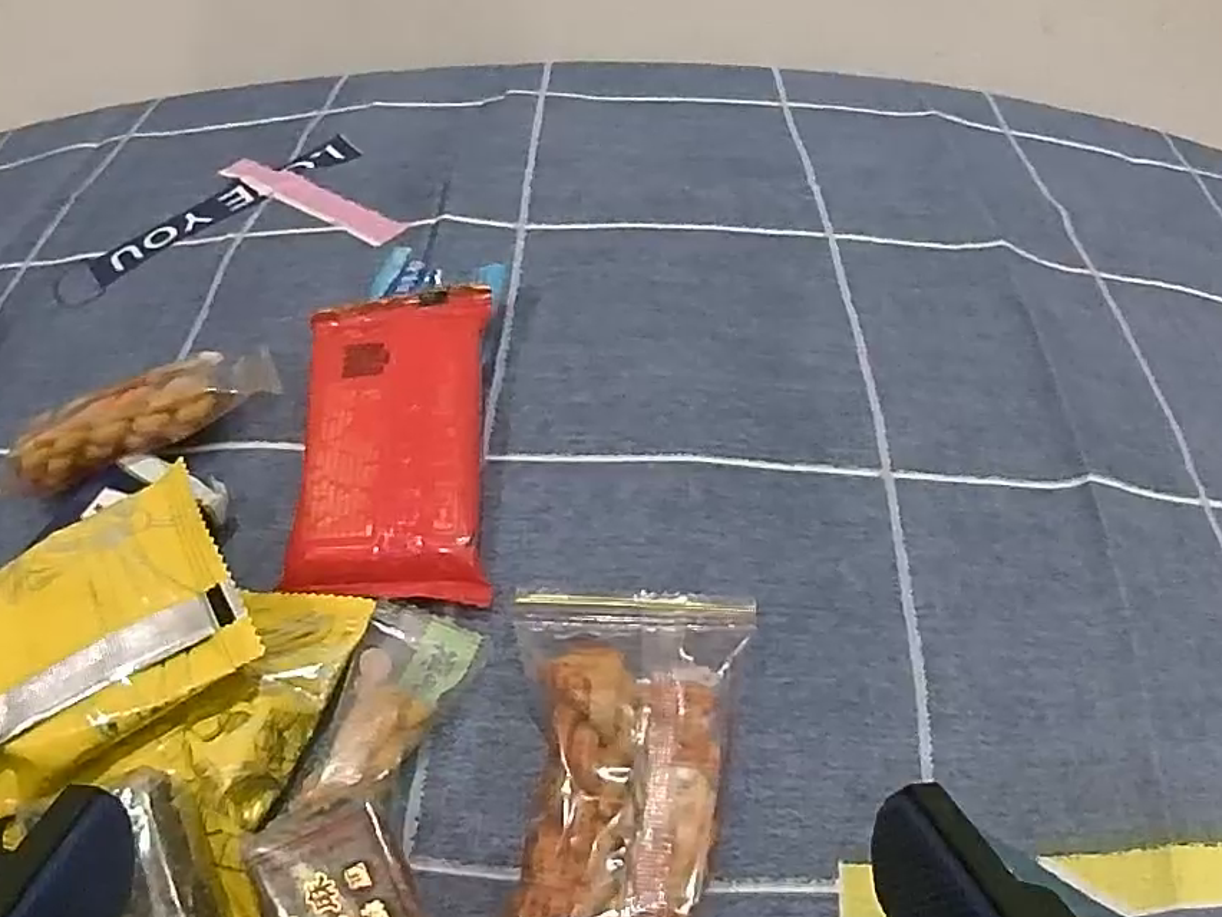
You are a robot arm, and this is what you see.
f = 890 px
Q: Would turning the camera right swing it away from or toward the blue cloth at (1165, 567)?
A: Toward
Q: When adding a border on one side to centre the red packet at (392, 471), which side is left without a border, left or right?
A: Right
